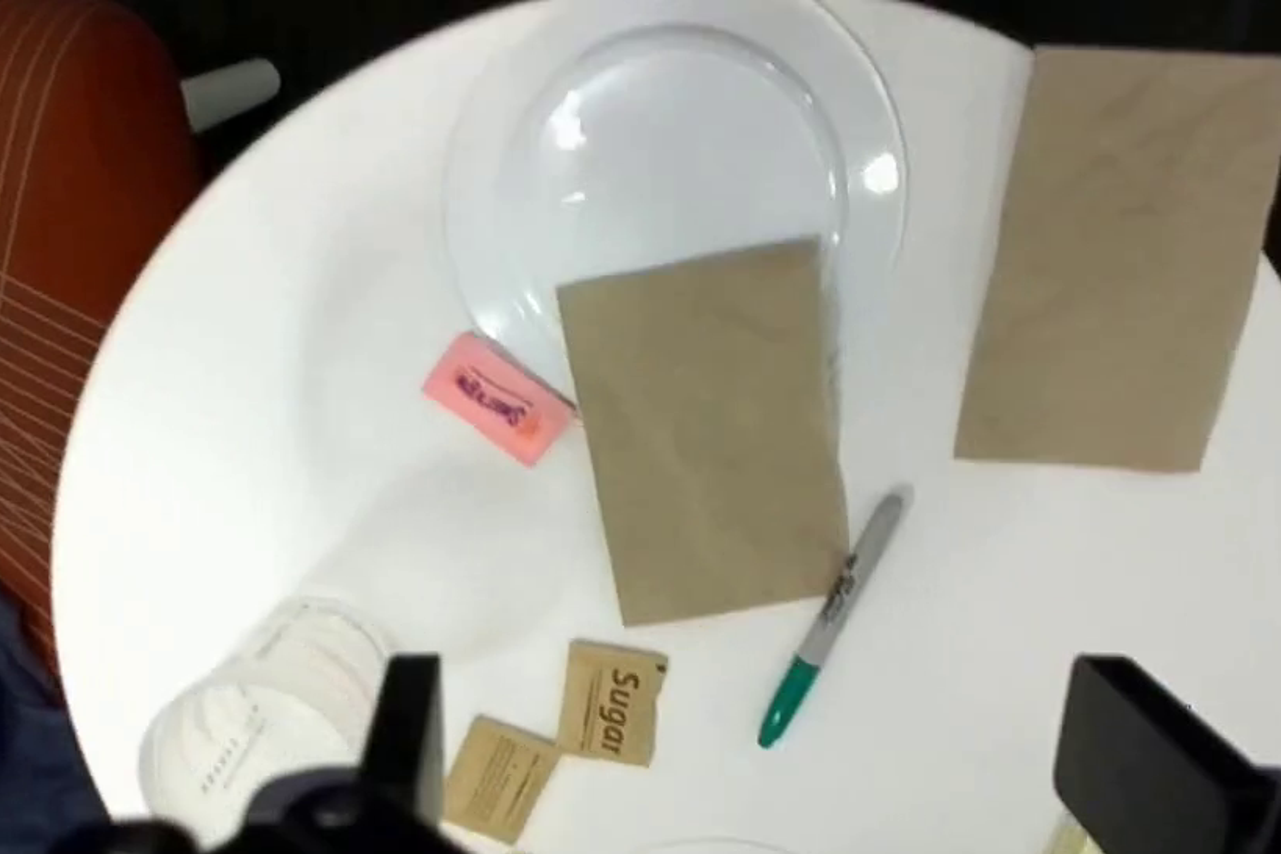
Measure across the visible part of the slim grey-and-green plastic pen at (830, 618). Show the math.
True size ≈ 13.6 cm
Endpoints: (762, 746), (899, 493)
Apparent size = √((899 − 762)² + (746 − 493)²) = 288 px
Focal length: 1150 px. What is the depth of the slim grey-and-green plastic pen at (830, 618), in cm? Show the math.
Distance from the camera = focal length × true size ÷ apparent size = 1150 × 13.6 ÷ 288 = 54.3 cm
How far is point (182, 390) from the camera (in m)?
0.51
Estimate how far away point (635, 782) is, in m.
0.57
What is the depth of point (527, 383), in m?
0.50
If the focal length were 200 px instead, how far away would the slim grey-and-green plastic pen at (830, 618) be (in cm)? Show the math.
Distance from the camera = focal length × true size ÷ apparent size = 200 × 13.6 ÷ 288 = 9.4 cm
